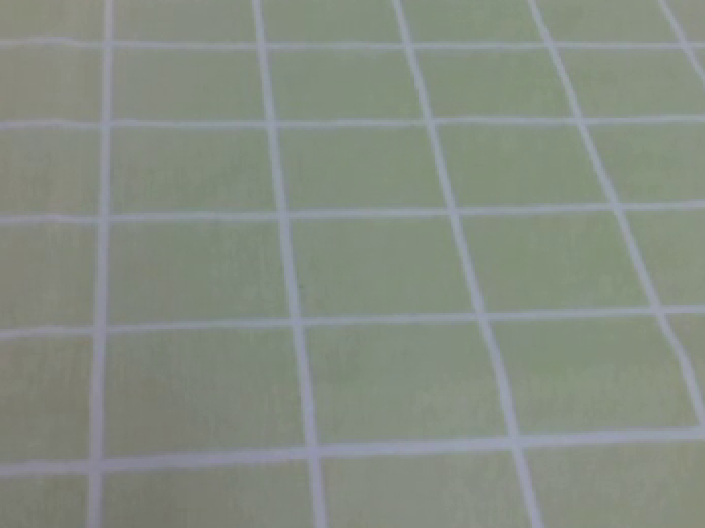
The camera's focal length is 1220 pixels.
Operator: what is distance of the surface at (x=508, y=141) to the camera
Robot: 367 millimetres.
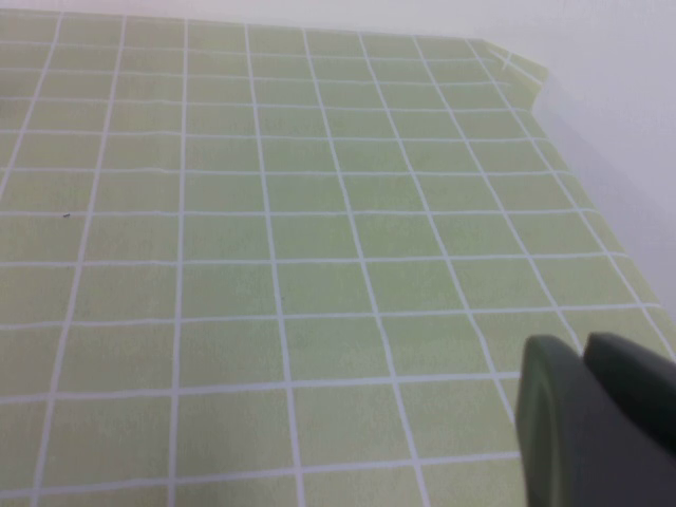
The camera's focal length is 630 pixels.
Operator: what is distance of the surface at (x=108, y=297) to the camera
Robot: 304 millimetres.
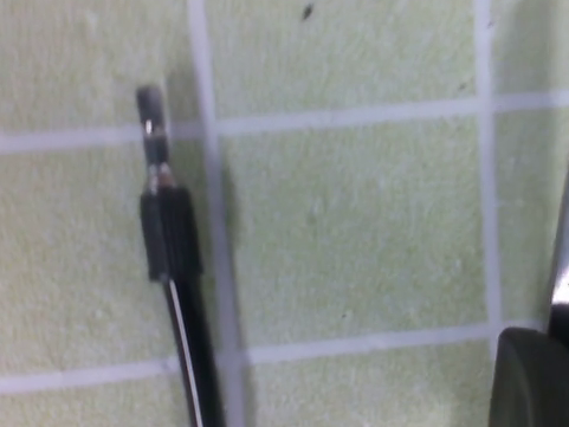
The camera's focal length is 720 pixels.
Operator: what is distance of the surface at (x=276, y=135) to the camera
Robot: 128 millimetres.
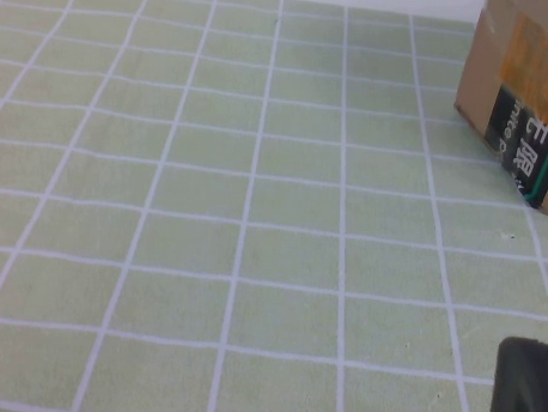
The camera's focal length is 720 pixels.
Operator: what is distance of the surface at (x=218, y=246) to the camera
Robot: 335 millimetres.
